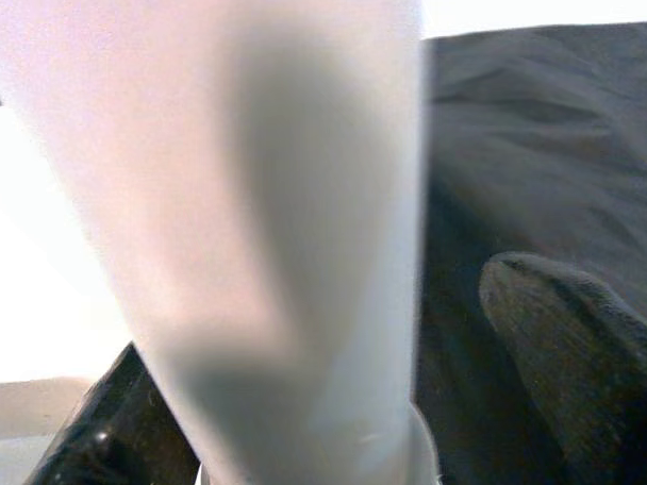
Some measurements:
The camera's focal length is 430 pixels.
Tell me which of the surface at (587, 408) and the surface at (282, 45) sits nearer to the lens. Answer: Should be the surface at (587, 408).
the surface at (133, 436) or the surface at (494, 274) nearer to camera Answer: The surface at (133, 436) is the nearer one.
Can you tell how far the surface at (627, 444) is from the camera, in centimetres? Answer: About 6.1 cm from the camera.
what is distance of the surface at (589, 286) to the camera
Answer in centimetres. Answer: It's roughly 7.4 cm from the lens.
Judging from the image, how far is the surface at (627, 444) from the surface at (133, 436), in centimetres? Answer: ~7.0 cm
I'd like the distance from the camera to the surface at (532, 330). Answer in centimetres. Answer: Somewhere near 7.6 cm.
